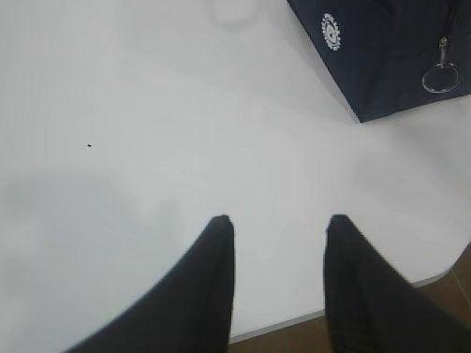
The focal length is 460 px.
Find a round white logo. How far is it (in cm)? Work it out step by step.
Position in the image: (331, 30)
Opposite edges: (327, 13), (334, 50)
Size in pixels = sqrt((334 - 327)**2 + (50 - 13)**2) = 38 px
True size ~ 3.5 cm
Depth = focal length * true size / size in pixels = 460 * 3.5 / 38 = 42.4 cm
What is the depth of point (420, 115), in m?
0.440
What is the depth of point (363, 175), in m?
0.403
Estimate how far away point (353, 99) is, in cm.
43.1
